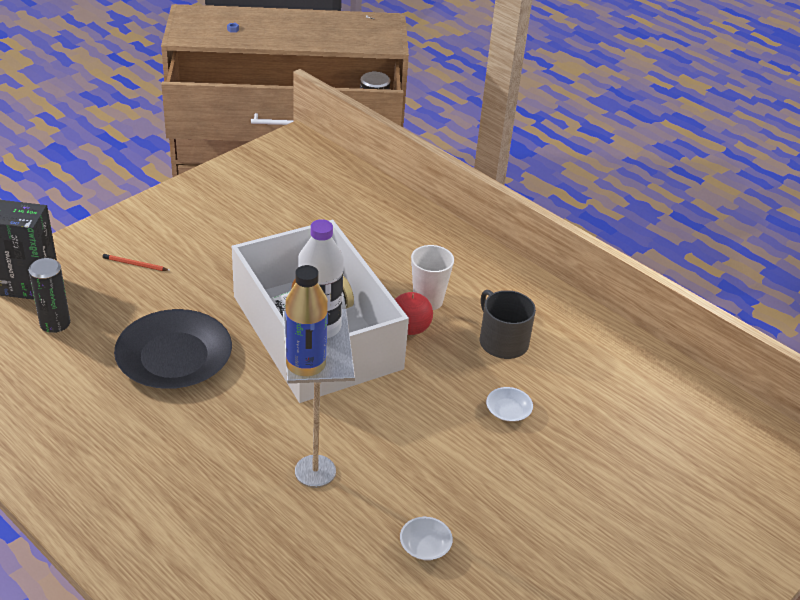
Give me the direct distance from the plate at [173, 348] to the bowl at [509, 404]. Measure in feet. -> They're about 1.9 ft apart.
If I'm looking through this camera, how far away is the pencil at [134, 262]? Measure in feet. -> The depth is 7.0 ft.
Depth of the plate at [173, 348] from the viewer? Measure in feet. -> The depth is 6.4 ft.
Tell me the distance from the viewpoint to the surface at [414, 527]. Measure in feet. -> 5.5 ft, roughly.
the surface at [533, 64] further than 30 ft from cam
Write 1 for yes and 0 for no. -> 0
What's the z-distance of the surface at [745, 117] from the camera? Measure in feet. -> 14.1 ft or so.
